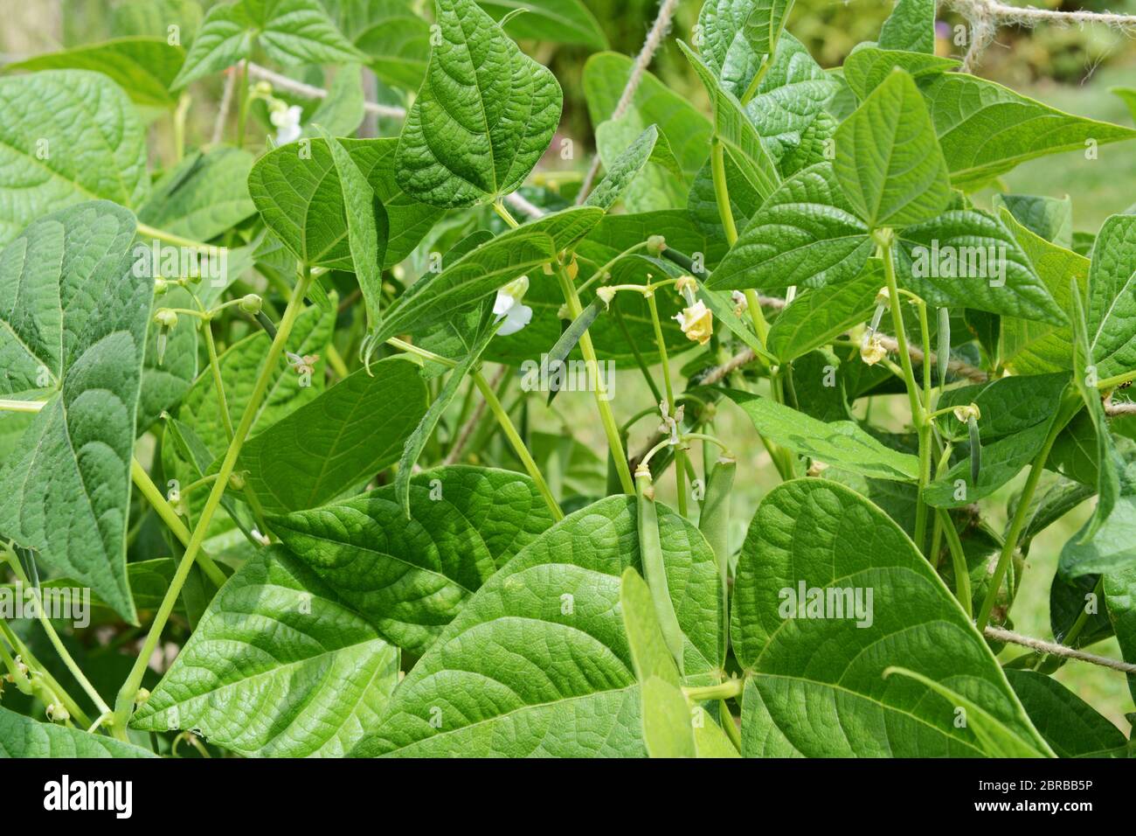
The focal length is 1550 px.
From the viewpoint of this shot, is the green bean pod near (x=719, y=528) under 8 in away? (Y/N) -> N
What's the z-distance of the green stem near (x=209, y=506) from the camera, in inches? -> 17.5
In the actual world, the green bean pod near (x=719, y=528) is how far from the green stem near (x=209, y=506), in inches? -> 5.8
Distance from the green leaf near (x=552, y=646) to the surface at (x=232, y=684), in inches? -> 3.9
If you measured straight from the surface at (x=315, y=429) to the surface at (x=252, y=602) with a ruler, what would you get, in inches? -> 2.7
How far is the green leaf near (x=552, y=646) from me, looking through this camera, in inches? -> 16.6
Looking at this photo, what's the depth of the surface at (x=315, y=429), in inches? -> 19.8
